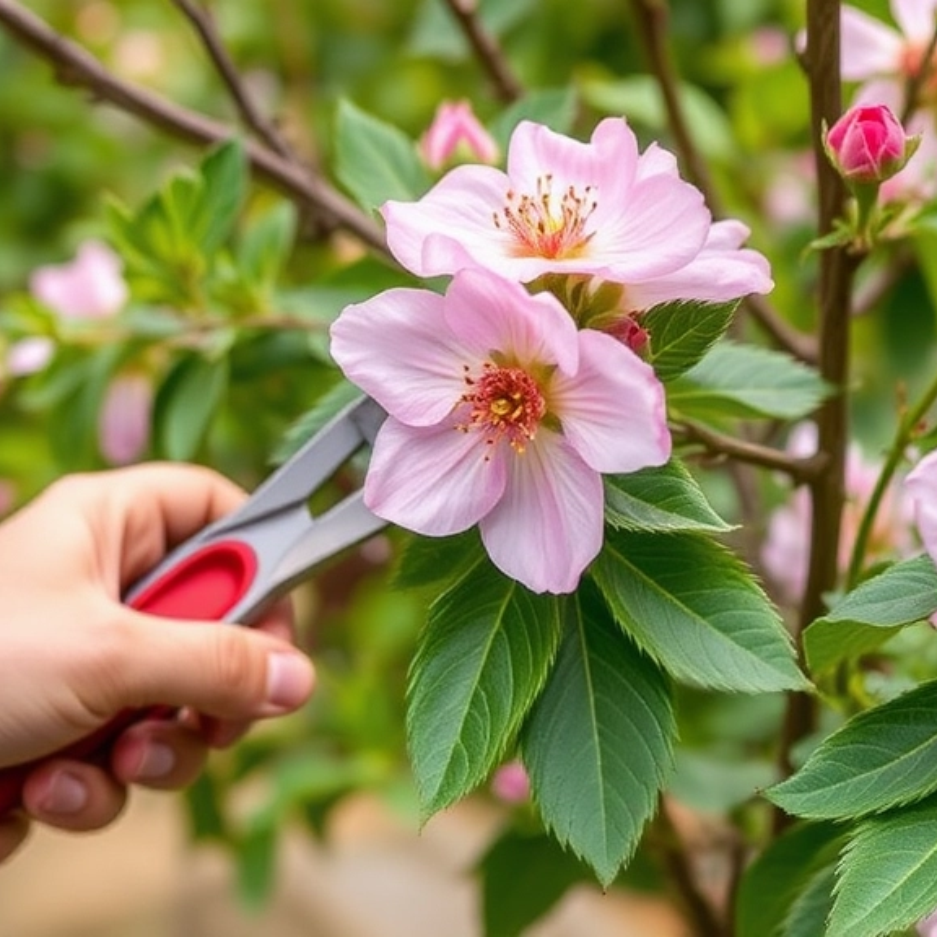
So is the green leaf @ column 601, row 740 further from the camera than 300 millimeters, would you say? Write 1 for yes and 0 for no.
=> 1
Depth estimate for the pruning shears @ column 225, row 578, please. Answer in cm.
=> I'd estimate 73.9 centimeters.
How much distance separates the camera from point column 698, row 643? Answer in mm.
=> Depth: 595 millimeters.
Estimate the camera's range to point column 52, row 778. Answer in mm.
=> Approximately 752 millimeters.
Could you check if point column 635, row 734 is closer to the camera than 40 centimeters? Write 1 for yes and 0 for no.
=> 0
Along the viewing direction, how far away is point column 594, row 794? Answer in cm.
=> Maybe 59.2 centimeters.
